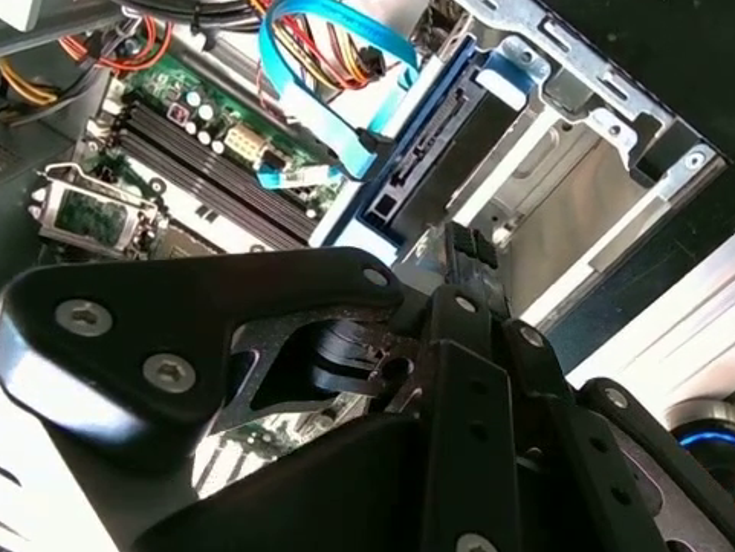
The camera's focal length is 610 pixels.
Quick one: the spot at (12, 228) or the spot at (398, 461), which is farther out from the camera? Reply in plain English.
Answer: My answer is the spot at (12, 228).
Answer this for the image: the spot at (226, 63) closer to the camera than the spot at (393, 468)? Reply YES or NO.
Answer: NO
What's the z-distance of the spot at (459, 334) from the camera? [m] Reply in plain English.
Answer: Roughly 0.114m.
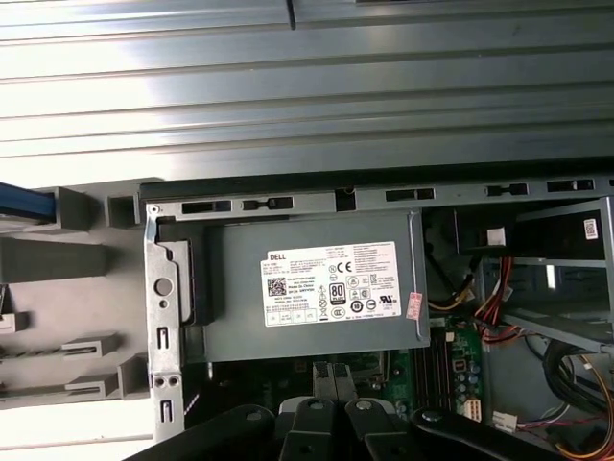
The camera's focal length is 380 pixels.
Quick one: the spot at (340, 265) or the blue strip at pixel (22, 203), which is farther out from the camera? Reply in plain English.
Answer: My answer is the blue strip at pixel (22, 203).
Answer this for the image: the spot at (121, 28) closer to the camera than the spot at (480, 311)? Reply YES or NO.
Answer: NO
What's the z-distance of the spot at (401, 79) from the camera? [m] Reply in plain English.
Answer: Roughly 0.385m.
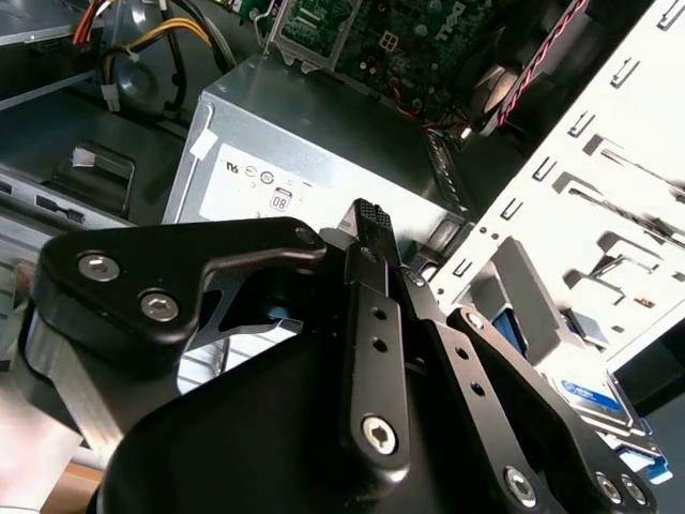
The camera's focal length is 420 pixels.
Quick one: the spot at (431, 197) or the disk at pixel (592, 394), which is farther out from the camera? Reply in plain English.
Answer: My answer is the disk at pixel (592, 394).
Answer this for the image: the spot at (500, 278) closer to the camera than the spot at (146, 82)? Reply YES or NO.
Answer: NO
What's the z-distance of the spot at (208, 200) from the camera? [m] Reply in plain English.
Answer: Roughly 0.215m.
